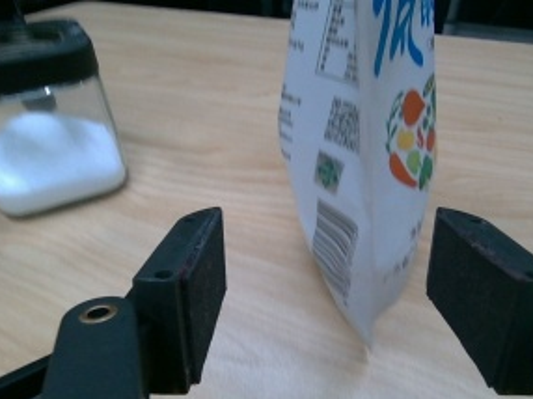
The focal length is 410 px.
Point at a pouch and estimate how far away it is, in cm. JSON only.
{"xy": [364, 140], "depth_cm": 12.3}
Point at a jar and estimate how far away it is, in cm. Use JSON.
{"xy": [25, 116], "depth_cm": 19.1}
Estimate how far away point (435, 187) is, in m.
0.239
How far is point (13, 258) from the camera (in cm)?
19.7
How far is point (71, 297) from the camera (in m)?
0.177
